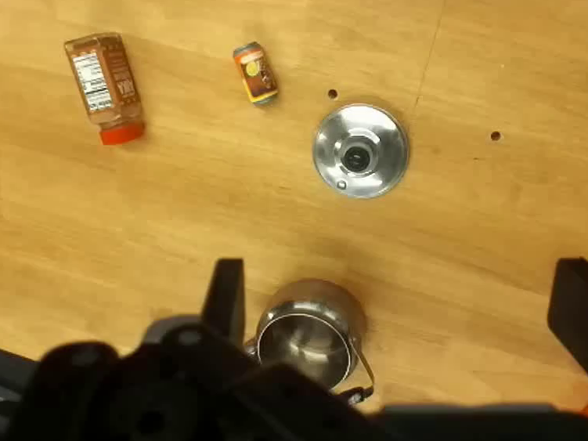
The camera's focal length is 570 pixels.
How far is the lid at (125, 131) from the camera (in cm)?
58.3
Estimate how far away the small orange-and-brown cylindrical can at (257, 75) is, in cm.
53.3
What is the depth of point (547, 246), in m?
0.567
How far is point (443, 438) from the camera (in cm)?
8.9
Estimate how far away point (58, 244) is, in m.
0.705
